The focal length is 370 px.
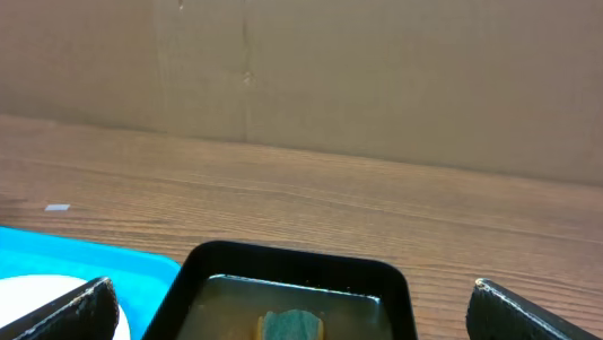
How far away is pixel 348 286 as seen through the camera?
0.337 m

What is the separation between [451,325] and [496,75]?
38.3 cm

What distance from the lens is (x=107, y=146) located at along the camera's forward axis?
1.958ft

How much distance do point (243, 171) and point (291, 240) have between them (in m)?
0.179

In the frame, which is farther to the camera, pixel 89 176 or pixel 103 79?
pixel 103 79

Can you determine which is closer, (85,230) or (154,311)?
(154,311)

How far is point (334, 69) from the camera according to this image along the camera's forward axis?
1.856 feet

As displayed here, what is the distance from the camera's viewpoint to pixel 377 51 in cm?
54.5

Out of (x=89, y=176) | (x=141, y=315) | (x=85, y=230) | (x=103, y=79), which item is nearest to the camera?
(x=141, y=315)

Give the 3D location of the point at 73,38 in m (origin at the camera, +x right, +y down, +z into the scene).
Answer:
(-0.383, -0.221, 0.596)

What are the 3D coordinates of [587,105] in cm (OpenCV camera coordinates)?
(42.1, -9.5, 54.6)

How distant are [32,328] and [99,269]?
1.058 feet

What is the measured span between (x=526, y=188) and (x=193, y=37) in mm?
576

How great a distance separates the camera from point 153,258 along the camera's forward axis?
1.114 feet

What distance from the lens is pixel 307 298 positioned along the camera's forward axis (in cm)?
33.3

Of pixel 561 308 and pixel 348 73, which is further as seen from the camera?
pixel 348 73

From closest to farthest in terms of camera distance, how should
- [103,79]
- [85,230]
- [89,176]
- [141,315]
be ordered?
[141,315] → [85,230] → [89,176] → [103,79]

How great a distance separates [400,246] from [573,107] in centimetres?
36.7

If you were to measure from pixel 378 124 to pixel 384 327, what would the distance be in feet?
1.175

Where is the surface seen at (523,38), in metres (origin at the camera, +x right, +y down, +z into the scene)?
(0.309, -0.183, 0.513)

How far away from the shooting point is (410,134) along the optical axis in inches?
23.71

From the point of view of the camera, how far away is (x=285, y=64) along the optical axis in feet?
1.873

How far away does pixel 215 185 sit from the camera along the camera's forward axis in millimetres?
510
